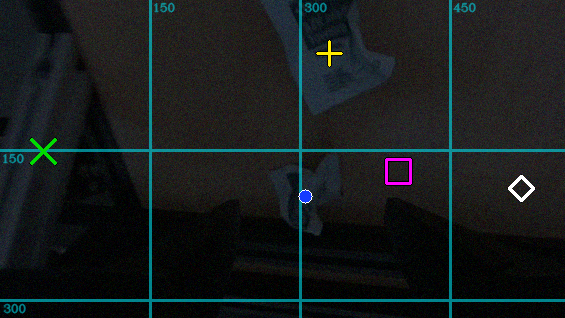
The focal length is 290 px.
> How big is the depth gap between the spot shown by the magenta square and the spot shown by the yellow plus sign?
3.0 cm
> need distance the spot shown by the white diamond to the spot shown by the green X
23.0 cm
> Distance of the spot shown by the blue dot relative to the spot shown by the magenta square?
5.0 cm
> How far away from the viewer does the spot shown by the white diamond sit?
13.7 cm
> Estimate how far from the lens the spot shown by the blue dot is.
15.6 cm
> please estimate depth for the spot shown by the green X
13.4 cm
